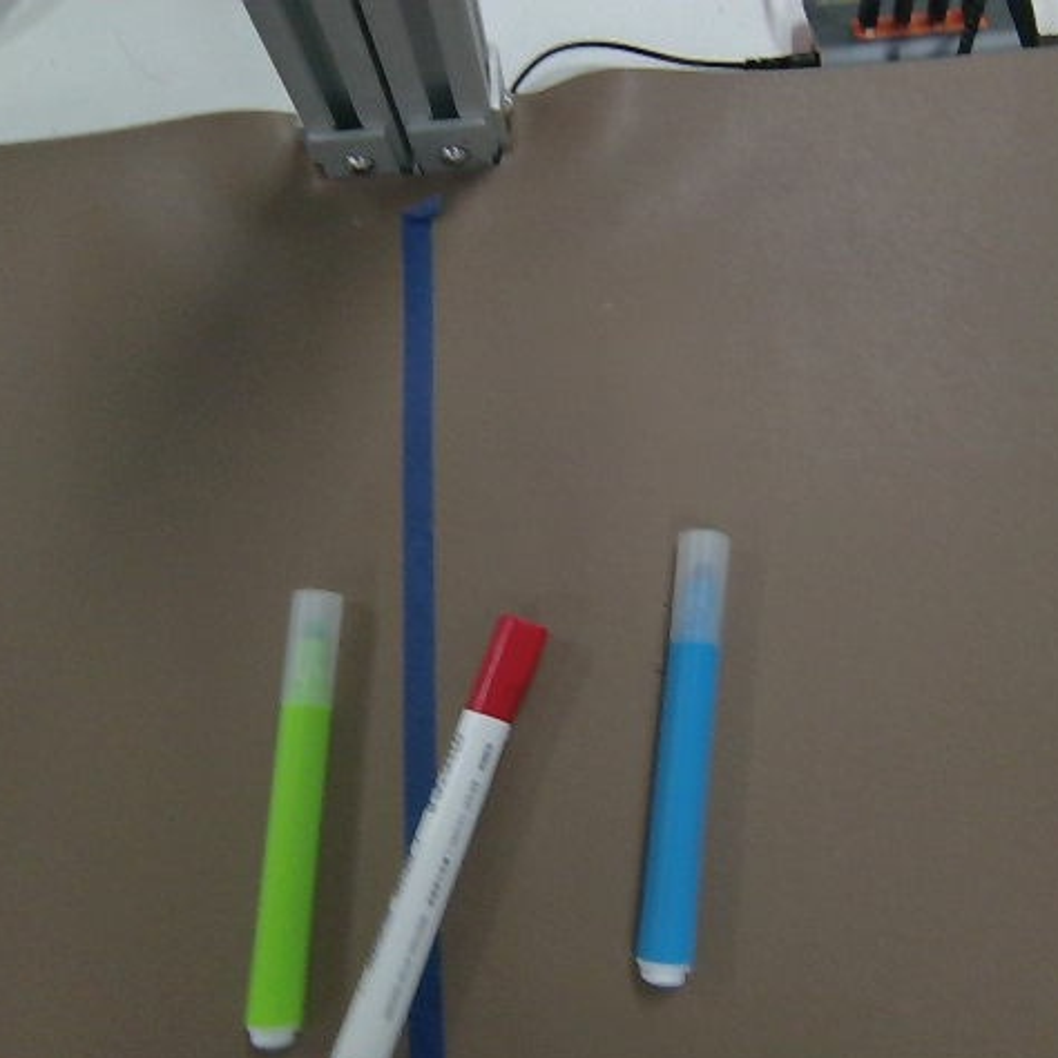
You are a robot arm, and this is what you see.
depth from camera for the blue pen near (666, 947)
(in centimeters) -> It's about 28.7 cm away.
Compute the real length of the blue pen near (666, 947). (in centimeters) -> Roughly 13.4 cm at its longest.
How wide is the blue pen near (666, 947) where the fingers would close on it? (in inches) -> roughly 0.6 in
